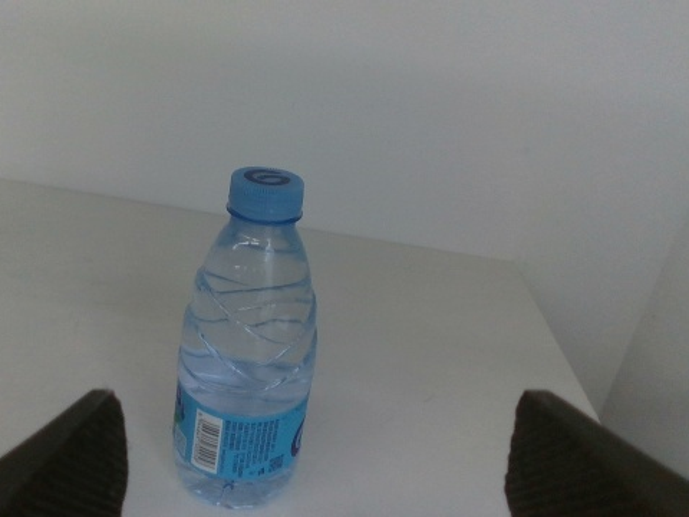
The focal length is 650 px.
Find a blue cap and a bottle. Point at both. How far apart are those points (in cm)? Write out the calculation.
Blue cap: at (267, 188), depth ≈ 26.7 cm
Bottle: at (249, 345), depth ≈ 27.7 cm
Difference across the image ≈ 6.6 cm
Depth difference = 27.7 - 26.7 = 1.0 cm
Total distance = √(difference across the image² + depth difference²) = √(6.6² + 1.0²) = 6.7 cm
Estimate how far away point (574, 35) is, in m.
0.568
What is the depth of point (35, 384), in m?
0.382
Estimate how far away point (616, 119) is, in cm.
59.6
